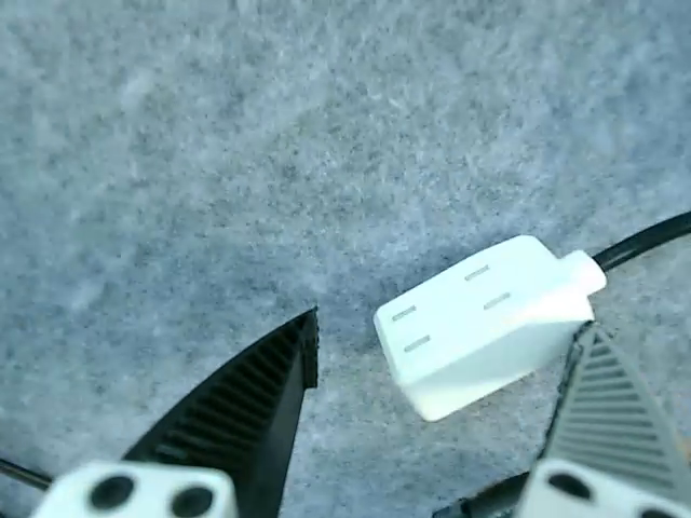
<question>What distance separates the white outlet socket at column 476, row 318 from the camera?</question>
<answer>The camera is 12.2 cm from the white outlet socket at column 476, row 318.</answer>
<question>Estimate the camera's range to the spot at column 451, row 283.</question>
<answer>Estimated at 13.2 cm.</answer>
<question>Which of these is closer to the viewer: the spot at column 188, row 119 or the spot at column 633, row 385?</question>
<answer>The spot at column 633, row 385, it seems.</answer>
